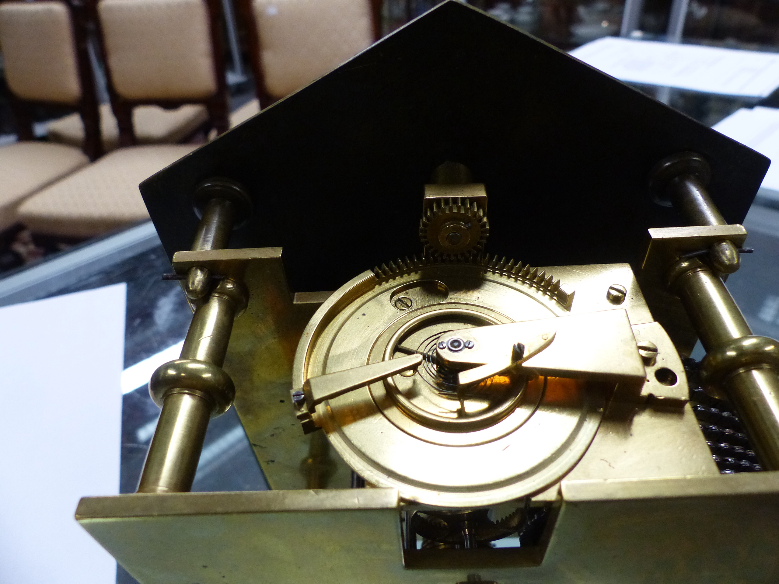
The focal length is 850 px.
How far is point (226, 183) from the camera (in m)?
0.24
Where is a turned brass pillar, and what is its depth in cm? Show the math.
Pixel: (199, 354)
Opposite edges: (168, 492), (229, 181)
Size in the image = √((229 − 168)² + (492 − 181)²) = 317 px
Actual size ≈ 7.0 cm
Depth = focal length × actual size / size in the image = 850 × 7.0 / 317 = 18.8 cm
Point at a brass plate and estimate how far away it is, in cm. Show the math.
Pixel: (441, 443)
Opposite edges: (317, 312), (569, 469)
Size in the image = √((569 − 317)² + (469 − 312)²) = 297 px
Actual size ≈ 6.4 cm
Depth = focal length × actual size / size in the image = 850 × 6.4 / 297 = 18.3 cm
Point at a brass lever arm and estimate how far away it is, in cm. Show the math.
Pixel: (545, 356)
Opposite edges: (436, 349), (636, 346)
Size in the image = √((636 − 436)² + (349 − 346)²) = 200 px
Actual size ≈ 4.3 cm
Depth = focal length × actual size / size in the image = 850 × 4.3 / 200 = 18.3 cm
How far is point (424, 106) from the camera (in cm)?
22.8
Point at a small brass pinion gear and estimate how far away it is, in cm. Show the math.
Pixel: (453, 229)
Opposite edges: (419, 234), (488, 224)
Size in the image = √((488 − 419)² + (234 − 224)²) = 70 px
Actual size ≈ 1.7 cm
Depth = focal length × actual size / size in the image = 850 × 1.7 / 70 = 20.6 cm
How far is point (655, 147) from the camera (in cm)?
23.4
